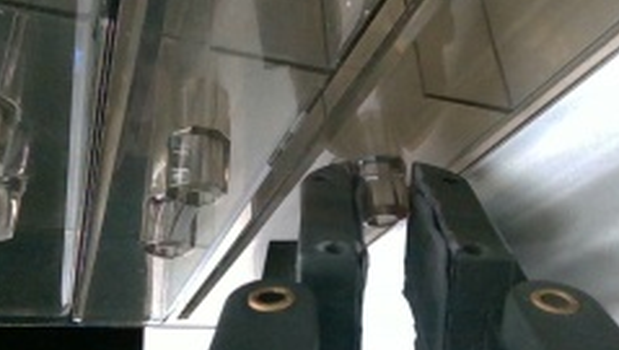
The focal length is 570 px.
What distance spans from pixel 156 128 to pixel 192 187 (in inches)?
0.44

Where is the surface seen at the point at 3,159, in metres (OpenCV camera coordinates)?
(-0.045, -0.002, 0.085)

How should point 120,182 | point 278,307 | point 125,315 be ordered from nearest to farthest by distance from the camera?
point 278,307
point 120,182
point 125,315

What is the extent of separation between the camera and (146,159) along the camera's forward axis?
0.100m

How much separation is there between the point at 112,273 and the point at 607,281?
122mm

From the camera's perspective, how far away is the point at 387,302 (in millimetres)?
124

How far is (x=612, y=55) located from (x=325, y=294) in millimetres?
54

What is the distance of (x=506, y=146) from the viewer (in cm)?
10.0

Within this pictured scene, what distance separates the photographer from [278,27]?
0.073 m

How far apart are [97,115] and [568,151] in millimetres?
73

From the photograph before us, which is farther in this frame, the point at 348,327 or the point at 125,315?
the point at 125,315

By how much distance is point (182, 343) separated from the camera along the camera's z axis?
389 mm

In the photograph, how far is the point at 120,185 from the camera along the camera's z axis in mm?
108

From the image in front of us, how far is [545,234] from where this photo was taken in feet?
0.295

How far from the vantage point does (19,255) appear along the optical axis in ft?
0.451

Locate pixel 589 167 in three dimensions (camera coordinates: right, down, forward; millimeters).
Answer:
(42, -1, 82)

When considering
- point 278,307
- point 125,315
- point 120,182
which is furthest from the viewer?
point 125,315

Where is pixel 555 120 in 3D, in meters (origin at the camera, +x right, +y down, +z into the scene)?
(0.040, -0.009, 0.089)

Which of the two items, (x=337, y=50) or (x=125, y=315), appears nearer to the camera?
(x=337, y=50)

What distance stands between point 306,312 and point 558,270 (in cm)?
4.6

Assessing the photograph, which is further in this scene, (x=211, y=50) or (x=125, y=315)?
(x=125, y=315)

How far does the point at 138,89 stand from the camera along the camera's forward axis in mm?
82

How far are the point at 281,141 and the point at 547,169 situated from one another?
0.043 m
